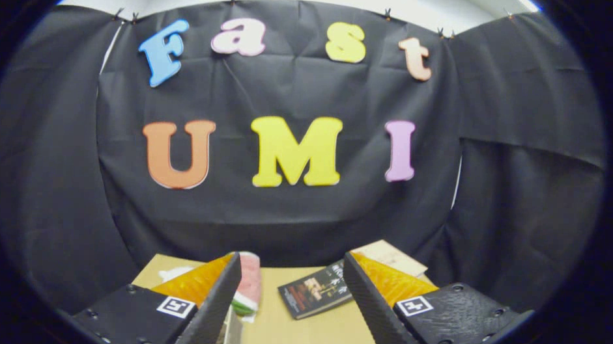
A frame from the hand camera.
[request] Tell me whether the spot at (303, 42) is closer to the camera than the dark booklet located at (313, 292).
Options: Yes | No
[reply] No
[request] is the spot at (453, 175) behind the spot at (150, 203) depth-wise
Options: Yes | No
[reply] Yes
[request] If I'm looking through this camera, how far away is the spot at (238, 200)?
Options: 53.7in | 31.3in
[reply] 31.3in
